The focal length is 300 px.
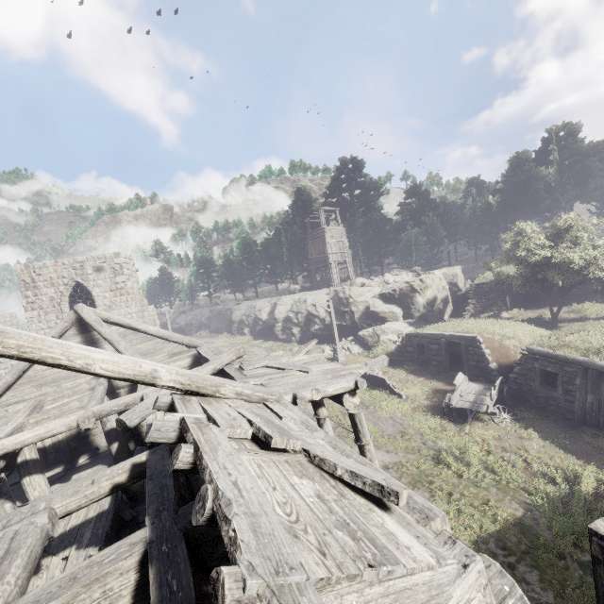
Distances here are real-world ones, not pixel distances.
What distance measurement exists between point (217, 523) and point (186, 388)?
3.69m

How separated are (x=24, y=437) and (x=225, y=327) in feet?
116

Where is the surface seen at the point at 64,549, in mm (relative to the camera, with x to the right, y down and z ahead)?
(-5480, 5720, 6973)

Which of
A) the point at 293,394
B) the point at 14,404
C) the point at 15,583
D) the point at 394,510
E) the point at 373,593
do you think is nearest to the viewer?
the point at 373,593

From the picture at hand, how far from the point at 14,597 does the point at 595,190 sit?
44364 millimetres

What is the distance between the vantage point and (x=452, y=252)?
7550 centimetres

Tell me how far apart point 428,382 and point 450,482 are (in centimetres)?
794

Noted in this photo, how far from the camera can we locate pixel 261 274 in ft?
178

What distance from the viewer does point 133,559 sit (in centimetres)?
350

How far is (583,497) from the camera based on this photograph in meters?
9.05

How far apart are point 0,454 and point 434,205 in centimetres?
4834

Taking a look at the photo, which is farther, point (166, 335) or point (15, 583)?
point (166, 335)

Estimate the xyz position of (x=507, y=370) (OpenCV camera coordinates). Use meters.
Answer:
(10.72, 3.57, 15.77)

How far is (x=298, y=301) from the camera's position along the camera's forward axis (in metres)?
32.2

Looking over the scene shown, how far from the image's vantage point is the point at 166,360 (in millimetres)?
14109

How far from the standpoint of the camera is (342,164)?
39.2m

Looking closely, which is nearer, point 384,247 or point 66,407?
point 66,407

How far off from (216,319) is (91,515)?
39.6 meters

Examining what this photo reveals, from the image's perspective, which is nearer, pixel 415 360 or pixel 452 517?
pixel 452 517

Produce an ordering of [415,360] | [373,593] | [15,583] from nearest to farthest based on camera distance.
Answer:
[373,593], [15,583], [415,360]

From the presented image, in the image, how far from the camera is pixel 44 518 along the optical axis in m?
4.61

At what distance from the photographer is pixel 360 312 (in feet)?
86.7

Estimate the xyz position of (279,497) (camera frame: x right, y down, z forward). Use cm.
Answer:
(-21, 185, 285)
